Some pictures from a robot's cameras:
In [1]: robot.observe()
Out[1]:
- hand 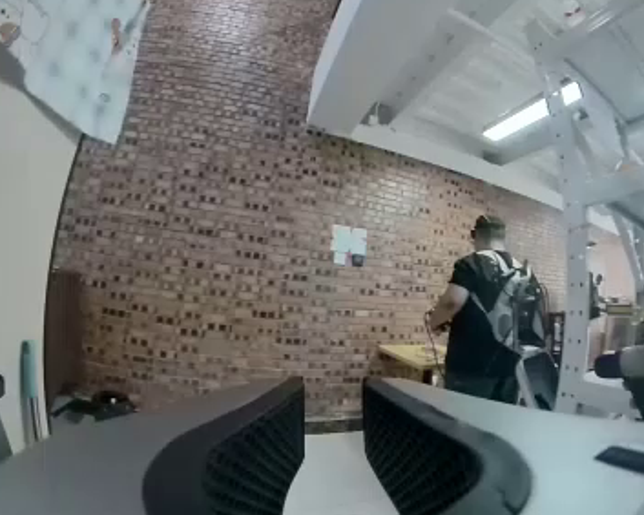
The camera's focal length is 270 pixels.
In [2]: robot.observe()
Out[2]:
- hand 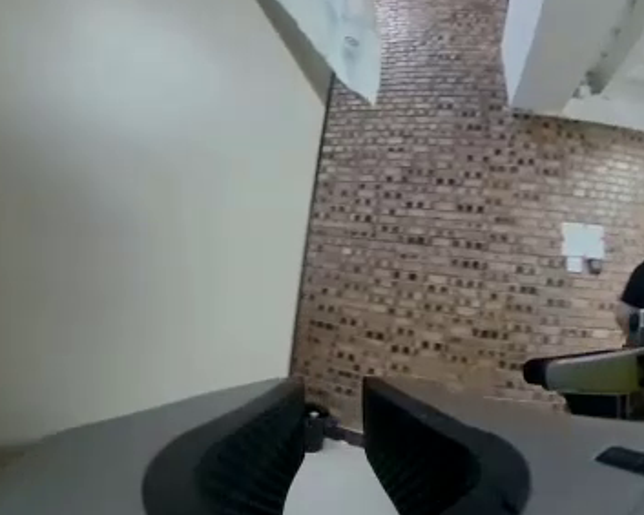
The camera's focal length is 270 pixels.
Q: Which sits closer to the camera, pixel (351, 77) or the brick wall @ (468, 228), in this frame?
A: Closer: pixel (351, 77)
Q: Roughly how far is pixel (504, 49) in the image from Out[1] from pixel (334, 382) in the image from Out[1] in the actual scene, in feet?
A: approx 9.2 feet
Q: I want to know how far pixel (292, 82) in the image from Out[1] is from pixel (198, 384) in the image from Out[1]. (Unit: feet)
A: ~8.0 feet
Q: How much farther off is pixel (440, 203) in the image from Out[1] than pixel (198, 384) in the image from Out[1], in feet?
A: About 1.7 feet further away.
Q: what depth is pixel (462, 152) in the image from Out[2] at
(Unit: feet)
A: Maybe 5.2 feet.
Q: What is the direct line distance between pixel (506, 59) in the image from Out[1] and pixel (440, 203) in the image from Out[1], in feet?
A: My estimate is 4.3 feet.
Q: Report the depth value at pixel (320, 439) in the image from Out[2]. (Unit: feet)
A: Maybe 5.6 feet.
